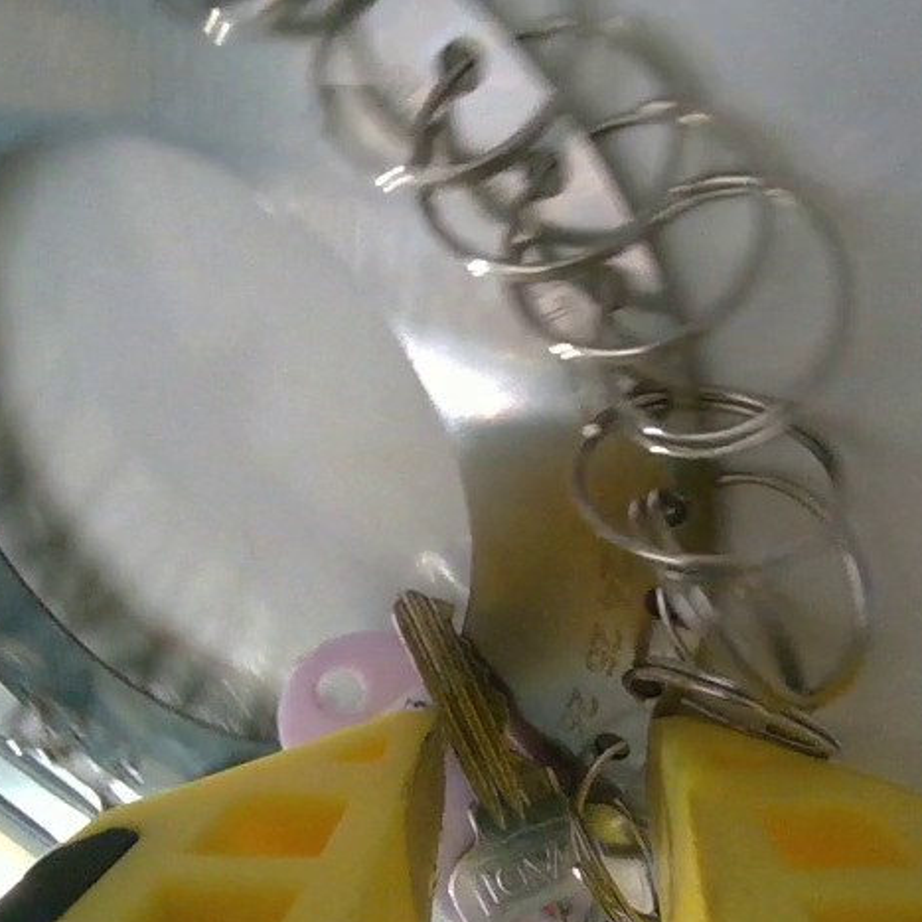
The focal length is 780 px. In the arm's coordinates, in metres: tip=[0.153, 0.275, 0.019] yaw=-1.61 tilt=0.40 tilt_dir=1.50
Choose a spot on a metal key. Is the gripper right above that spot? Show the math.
Metal key: at (472, 731)
Spot straight below the gripper: (548, 749)
Gap right in the image ≈ -0.007 m
Gap up in the image ≈ 0.004 m
Image right, in the arm's axes = (cos(yaw), sin(yaw)) = (cos(-1.61), sin(-1.61)) = (-0.039, -0.999)
Image up, in the arm's axes = (-sin(yaw), cos(yaw)) = (0.999, -0.039)
Move = gap right × image right + gap up × image up = -0.007 × (-0.039, -0.999) + 0.004 × (0.999, -0.039) = (0.004, 0.007) m
Target = tip + move = (0.153, 0.275) + (0.004, 0.007) = (0.157, 0.282) m
Length of the move = √(0.004² + 0.007²) = 0.008 m
Lined up (within 0.02 m)? 0.008 < 0.02, so yes
